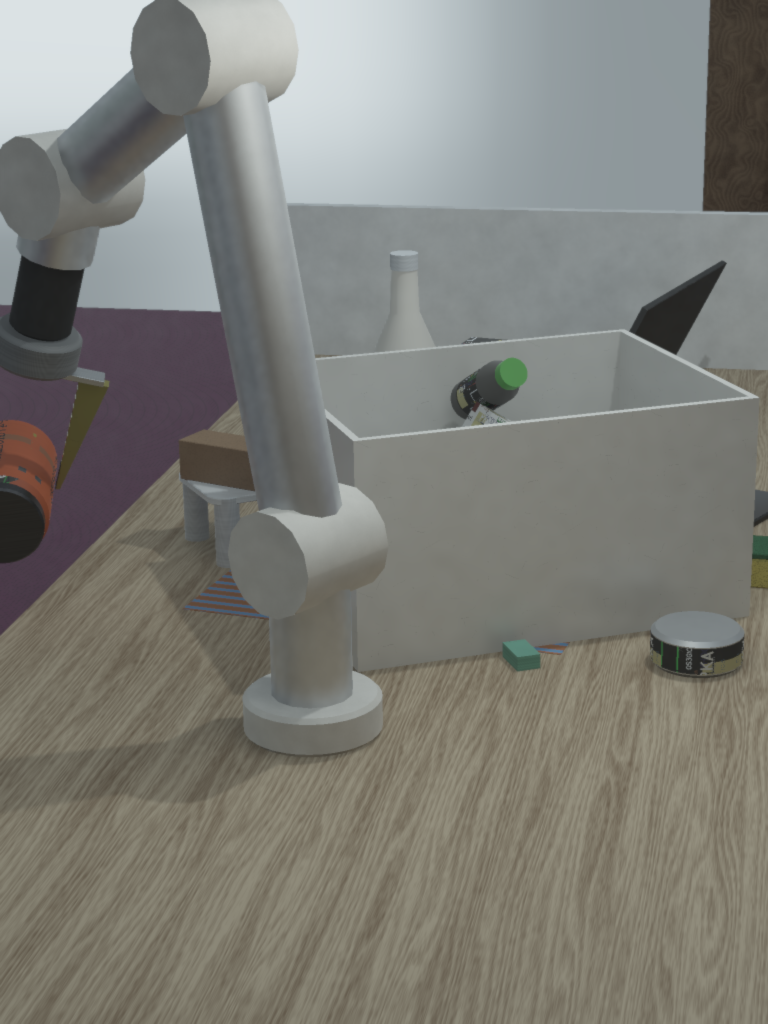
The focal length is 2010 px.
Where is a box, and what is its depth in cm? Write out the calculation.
Pixel: (216, 459)
Opposite edges: (214, 483), (222, 432)
Span in pixels = sqrt((222 - 214)^2 + (483 - 432)^2) = 52 px
True span: about 5.8 cm
Depth = focal length * true span / span in pixels = 2010 * 5.8 / 52 = 224.2 cm
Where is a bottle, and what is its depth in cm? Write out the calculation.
Pixel: (489, 386)
Opposite edges: (478, 370), (501, 405)
Span in pixels = sqrt((501 - 478)^2 + (405 - 370)^2) = 42 px
True span: about 4.2 cm
Depth = focal length * true span / span in pixels = 2010 * 4.2 / 42 = 201.0 cm
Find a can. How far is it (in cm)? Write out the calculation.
Pixel: (696, 644)
Opposite edges: (650, 644), (743, 644)
Span in pixels = 743 - 650 = 93 px
True span: about 8.3 cm
Depth = focal length * true span / span in pixels = 2010 * 8.3 / 93 = 179.4 cm
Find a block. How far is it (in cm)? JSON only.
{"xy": [521, 655], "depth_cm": 183.9}
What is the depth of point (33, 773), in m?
1.651
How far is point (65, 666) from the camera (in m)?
1.866
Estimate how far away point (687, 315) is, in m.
2.673
